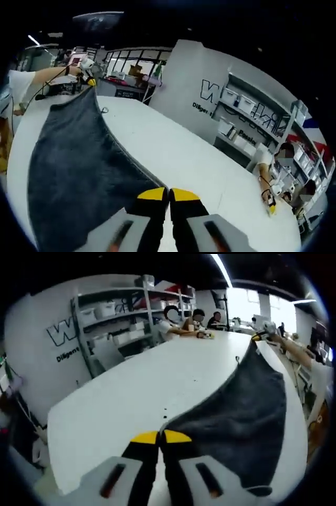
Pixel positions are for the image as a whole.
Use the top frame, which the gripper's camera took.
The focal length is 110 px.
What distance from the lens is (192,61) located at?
2375 mm

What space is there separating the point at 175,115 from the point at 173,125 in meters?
1.984

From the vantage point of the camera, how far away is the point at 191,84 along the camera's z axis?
8.377 feet

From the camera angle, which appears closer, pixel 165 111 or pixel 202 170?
pixel 202 170

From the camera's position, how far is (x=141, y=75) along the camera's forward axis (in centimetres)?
265.3

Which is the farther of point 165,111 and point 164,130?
point 165,111

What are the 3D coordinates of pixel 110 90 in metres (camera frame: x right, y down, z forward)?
(-1.335, -1.019, 2.137)

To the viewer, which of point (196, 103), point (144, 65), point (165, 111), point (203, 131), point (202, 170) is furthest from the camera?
point (144, 65)

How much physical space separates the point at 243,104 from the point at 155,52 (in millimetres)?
3830

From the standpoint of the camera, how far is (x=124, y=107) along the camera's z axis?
2.792 feet

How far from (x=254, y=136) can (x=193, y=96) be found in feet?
5.937

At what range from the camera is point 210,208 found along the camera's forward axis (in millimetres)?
295

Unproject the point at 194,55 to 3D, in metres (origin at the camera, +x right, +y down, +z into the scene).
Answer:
(0.677, -2.060, 2.306)

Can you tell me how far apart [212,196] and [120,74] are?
329.1 centimetres

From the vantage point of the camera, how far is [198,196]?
335 millimetres

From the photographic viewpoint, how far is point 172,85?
2.732 m

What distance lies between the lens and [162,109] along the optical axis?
2.979 metres
